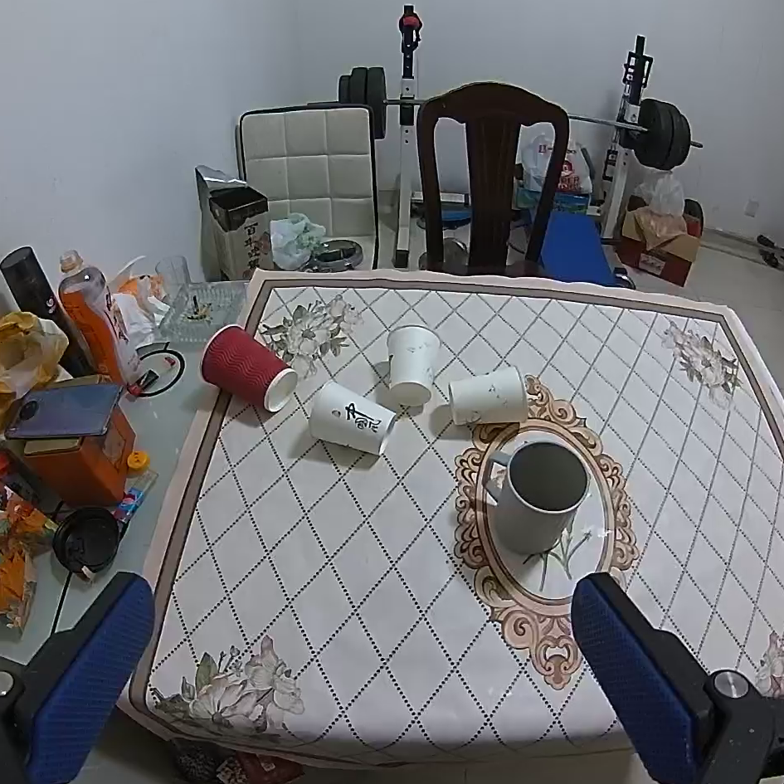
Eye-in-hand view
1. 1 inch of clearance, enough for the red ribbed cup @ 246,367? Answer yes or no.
No.
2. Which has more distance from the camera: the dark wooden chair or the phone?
dark wooden chair
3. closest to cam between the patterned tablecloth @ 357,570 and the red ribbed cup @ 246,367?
patterned tablecloth
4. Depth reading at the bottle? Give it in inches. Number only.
24.0
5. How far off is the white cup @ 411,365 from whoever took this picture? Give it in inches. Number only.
24.7
